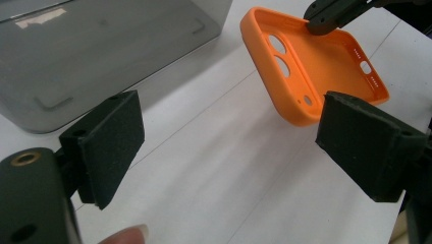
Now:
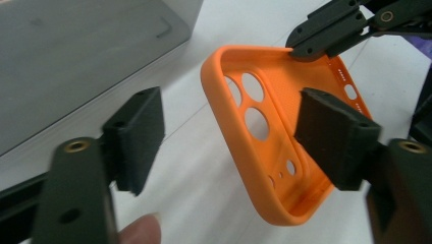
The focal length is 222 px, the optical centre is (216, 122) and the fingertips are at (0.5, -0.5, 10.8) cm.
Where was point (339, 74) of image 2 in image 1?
[355, 53]
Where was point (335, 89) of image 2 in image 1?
[351, 67]
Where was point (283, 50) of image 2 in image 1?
[301, 20]
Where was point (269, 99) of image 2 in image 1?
[290, 54]
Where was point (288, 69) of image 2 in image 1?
[306, 39]
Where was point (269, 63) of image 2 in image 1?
[290, 31]
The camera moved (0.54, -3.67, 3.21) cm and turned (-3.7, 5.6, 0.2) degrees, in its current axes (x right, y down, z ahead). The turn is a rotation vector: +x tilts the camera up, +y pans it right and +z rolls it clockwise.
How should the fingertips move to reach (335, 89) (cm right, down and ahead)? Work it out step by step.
Same point in image 1: (351, 67)
Lens distortion: small
Corrected for the turn = (351, 67) rotated by (3.7, -5.6, -0.2) degrees = (325, 54)
Disparity in y = 54 − 89 = -35 px
Pixels from centre = 54 − 122 = -68 px
Depth = (focal length × move down − pixels from centre × move ahead) / disparity = (222 × (-3.67) − (-68) × 3.21) / (-35) = (-814.74 − (-218.28)) / (-35) = -596.46 / (-35) = 17.0 cm
Right of the camera = (x − centre x) × depth / focal length = (335 − 216) × 17.0 / 222 = 9.1 cm
Down from the camera = (y − centre y) × depth / focal length = (89 − 122) × 17.0 / 222 = -2.5 cm
Offset = (right, down, depth) − fingertips = (9.1, -2.5, 17.0) − (0.5, -0.5, 10.8) = (8.6, -2.0, 6.2) cm
Between the fingers? no
